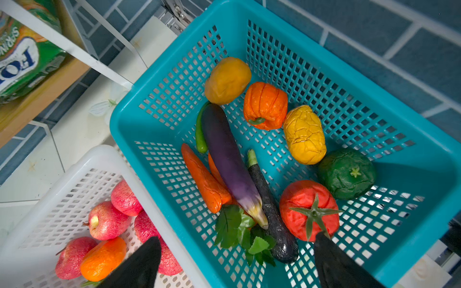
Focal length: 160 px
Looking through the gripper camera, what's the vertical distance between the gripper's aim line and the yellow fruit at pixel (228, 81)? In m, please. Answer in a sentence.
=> From the hand camera's perspective, the yellow fruit at pixel (228, 81) is offset from the gripper centerline by 0.063 m up.
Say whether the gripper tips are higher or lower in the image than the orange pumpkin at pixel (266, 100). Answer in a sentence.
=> In the image, the gripper tips appear lower than the orange pumpkin at pixel (266, 100).
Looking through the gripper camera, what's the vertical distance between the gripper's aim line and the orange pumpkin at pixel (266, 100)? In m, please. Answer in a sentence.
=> From the hand camera's perspective, the orange pumpkin at pixel (266, 100) is offset from the gripper centerline by 0.042 m up.
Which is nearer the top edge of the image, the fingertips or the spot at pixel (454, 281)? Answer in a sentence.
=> The fingertips are closer to the top edge than the spot at pixel (454, 281).
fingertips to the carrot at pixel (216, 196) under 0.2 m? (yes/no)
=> yes
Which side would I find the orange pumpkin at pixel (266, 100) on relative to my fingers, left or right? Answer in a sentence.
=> To bring the tool in line with the orange pumpkin at pixel (266, 100), nudge it right.
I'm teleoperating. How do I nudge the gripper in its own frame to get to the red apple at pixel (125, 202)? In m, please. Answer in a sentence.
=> Using the gripper's own axes, the move from the fingertips to the red apple at pixel (125, 202) is 0.168 m to the left, 0.095 m down and 0.132 m forward.
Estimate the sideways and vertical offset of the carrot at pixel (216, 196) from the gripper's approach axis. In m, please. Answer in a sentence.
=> The in-plane displacement from the gripper axis to the carrot at pixel (216, 196) amounts to 0.022 m to the left and 0.069 m down.
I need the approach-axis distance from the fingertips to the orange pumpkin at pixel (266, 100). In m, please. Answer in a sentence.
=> Along where the gripper points, the separation between its tips and the orange pumpkin at pixel (266, 100) is 0.177 m.
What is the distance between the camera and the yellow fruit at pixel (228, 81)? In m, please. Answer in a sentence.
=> The yellow fruit at pixel (228, 81) sits 0.257 m from the camera.
